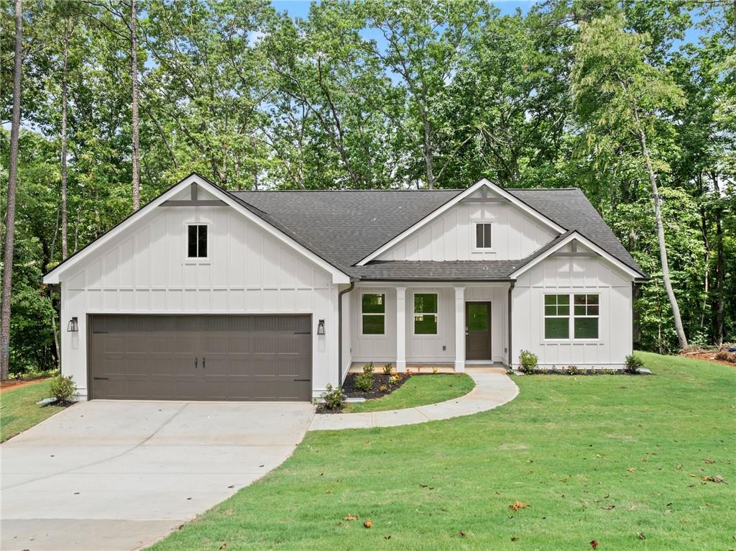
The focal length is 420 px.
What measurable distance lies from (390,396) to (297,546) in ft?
24.7

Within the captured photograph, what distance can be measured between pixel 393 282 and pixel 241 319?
5.03m

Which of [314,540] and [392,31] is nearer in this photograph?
[314,540]

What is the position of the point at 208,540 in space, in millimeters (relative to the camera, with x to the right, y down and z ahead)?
(-1635, 2720, 4363)

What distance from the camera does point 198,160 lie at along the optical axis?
24266mm

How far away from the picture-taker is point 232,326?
37.8 ft

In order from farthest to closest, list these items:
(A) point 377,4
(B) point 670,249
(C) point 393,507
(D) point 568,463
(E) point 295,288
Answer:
(A) point 377,4 > (B) point 670,249 > (E) point 295,288 > (D) point 568,463 > (C) point 393,507

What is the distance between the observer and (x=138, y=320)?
456 inches

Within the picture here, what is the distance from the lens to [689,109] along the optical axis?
24531 mm

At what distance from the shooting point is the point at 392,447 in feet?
25.6

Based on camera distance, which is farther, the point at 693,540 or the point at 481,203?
the point at 481,203

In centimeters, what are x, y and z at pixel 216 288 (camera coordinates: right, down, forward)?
(-406, 36, 1141)

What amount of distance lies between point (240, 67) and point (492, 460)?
29.6m

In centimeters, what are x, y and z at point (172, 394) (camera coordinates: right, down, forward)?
(-531, 323, 1152)

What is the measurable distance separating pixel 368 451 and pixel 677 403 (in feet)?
26.2

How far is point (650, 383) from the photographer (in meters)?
12.4

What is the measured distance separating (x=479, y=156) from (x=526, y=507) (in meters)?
27.8

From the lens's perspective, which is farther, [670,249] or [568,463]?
[670,249]

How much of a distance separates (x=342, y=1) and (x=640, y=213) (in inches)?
927

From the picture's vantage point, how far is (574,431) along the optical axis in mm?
8312

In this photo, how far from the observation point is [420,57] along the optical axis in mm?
28828

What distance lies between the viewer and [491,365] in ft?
49.0

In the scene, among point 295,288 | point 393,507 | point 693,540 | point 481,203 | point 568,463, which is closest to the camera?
point 693,540
